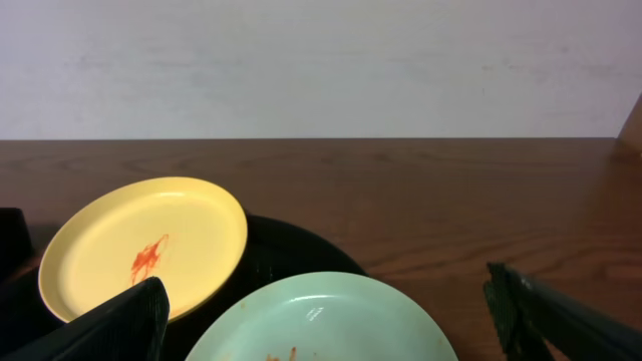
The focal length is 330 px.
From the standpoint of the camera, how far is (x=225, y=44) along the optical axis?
53.7 centimetres

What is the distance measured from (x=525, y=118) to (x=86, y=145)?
85.2 centimetres

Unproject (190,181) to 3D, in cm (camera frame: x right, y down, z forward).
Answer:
(-14.9, 0.2, 37.8)

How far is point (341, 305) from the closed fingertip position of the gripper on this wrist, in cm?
18.0

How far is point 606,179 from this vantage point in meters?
0.511

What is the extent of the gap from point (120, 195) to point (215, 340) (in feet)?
0.681

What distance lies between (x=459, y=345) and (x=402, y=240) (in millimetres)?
135

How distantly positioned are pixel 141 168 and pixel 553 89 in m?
0.760

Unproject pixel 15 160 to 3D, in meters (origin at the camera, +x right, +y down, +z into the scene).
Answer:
(-0.518, -0.031, 0.552)

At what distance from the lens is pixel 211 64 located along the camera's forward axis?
55.2cm

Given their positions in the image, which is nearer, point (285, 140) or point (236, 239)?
point (236, 239)

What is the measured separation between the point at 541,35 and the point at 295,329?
63.8 centimetres

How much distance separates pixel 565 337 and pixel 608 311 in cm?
32.9

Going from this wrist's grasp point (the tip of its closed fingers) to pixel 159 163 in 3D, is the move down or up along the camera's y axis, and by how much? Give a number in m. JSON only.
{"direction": "up", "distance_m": 0.060}

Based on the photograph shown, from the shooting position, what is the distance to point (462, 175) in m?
0.520

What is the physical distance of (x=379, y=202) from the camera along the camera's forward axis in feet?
1.482

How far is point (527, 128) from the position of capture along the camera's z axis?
0.657 m

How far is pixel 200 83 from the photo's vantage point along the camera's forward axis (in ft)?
1.859

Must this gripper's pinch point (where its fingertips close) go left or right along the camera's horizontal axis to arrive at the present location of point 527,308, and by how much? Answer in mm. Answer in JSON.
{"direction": "right", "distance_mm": 50}

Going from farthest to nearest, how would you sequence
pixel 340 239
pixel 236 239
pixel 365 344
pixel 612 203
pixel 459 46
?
pixel 459 46
pixel 612 203
pixel 340 239
pixel 236 239
pixel 365 344

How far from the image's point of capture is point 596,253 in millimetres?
362

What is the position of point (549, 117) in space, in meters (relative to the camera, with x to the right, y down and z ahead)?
(0.463, -0.123, 0.646)

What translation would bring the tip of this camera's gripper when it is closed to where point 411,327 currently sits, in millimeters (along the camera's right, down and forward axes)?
(67, 71, 136)

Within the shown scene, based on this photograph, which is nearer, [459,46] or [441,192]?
[441,192]

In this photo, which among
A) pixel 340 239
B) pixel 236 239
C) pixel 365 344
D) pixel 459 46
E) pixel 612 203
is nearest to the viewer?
pixel 365 344

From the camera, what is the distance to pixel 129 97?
57.4 centimetres

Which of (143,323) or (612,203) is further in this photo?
(612,203)
